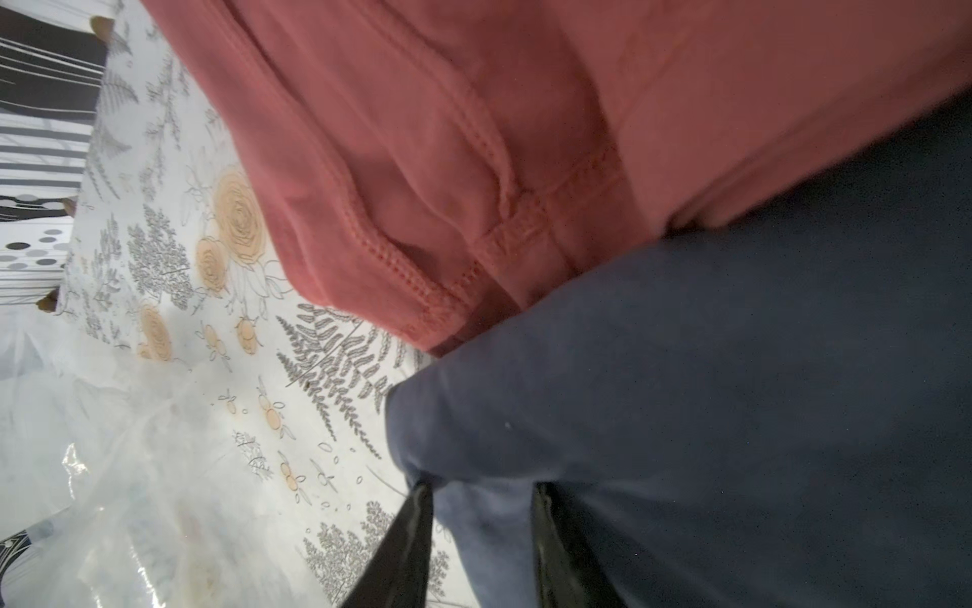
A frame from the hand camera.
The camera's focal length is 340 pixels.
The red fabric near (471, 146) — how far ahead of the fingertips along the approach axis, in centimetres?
1.3 cm.

